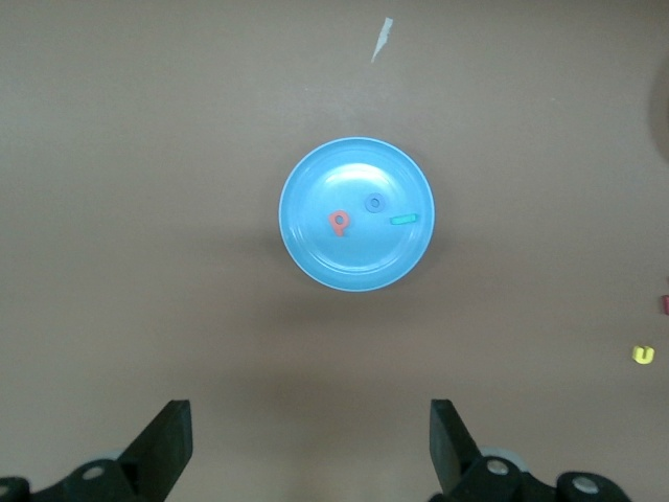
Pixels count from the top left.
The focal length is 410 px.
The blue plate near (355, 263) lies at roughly 54.4 centimetres from the camera.
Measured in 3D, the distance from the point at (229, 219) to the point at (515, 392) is 48.0 centimetres.
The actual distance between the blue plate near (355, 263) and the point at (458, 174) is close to 17.7 centimetres.
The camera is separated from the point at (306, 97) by 50.9 centimetres.
